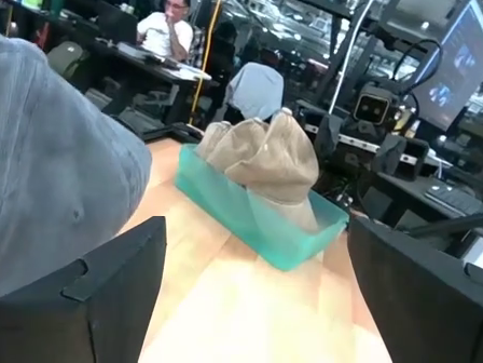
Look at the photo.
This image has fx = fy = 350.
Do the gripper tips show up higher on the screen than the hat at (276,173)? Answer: No.
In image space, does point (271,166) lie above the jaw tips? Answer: Yes.
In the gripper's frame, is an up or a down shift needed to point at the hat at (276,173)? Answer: The gripper should go down.
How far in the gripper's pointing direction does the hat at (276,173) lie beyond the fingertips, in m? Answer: The hat at (276,173) is 0.343 m ahead.
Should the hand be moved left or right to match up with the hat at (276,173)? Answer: That's right.
